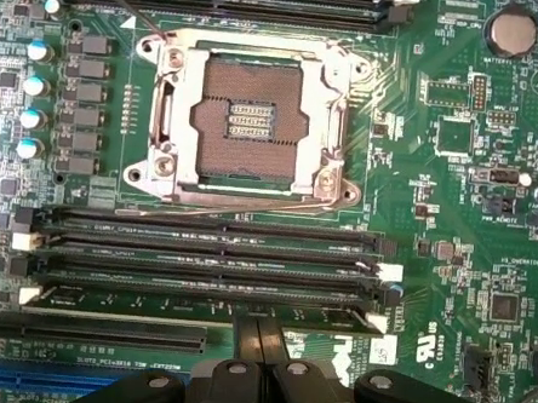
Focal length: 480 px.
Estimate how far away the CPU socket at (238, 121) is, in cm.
20.8
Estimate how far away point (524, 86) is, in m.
0.214
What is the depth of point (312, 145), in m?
0.205
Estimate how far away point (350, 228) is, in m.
0.210
